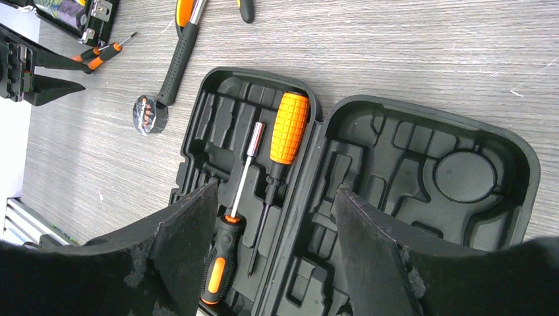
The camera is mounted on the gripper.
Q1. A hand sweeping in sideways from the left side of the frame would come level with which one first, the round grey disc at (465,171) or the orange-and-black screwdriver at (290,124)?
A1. The orange-and-black screwdriver

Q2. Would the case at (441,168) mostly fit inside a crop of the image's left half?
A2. No

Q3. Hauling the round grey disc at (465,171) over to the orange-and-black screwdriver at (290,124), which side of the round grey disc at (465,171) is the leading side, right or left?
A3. Left

